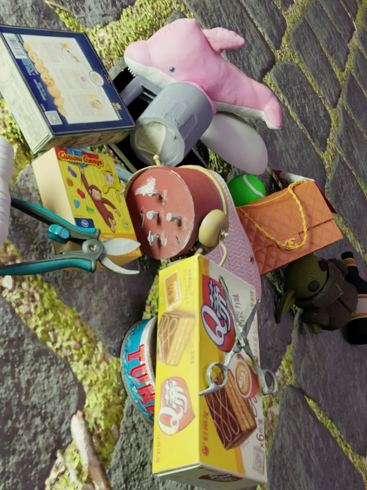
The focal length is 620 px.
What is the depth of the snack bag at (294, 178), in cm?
109.6
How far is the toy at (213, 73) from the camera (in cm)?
94.3
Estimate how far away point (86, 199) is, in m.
0.679
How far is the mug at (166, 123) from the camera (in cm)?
83.9
